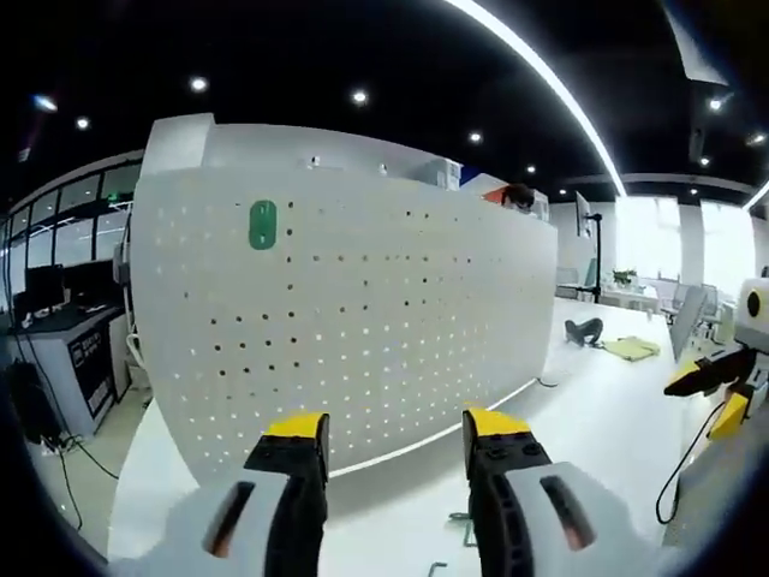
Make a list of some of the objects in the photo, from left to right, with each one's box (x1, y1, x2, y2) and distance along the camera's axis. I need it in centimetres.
white pegboard: [131, 168, 556, 482], 28.0 cm
black computer monitor: [576, 192, 592, 238], 160.7 cm

